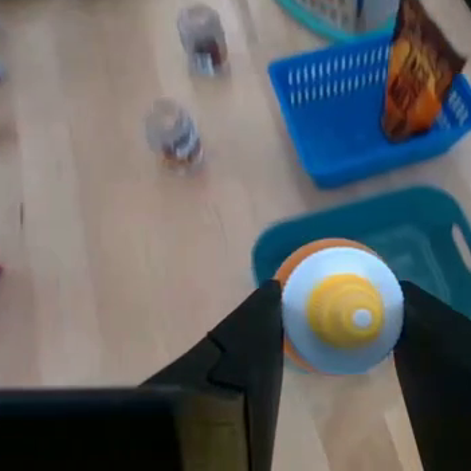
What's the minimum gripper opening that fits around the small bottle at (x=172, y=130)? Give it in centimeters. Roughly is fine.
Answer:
4 centimeters
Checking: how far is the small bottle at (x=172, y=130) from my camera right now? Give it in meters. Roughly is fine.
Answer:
0.35 meters
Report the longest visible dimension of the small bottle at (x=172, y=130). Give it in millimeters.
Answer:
62 millimeters
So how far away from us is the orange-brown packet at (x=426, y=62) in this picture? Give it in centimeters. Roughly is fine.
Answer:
32 centimeters
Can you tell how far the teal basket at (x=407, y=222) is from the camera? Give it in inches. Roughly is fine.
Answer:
14 inches
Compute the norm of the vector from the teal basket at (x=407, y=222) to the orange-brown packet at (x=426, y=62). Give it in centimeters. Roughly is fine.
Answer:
12 centimeters
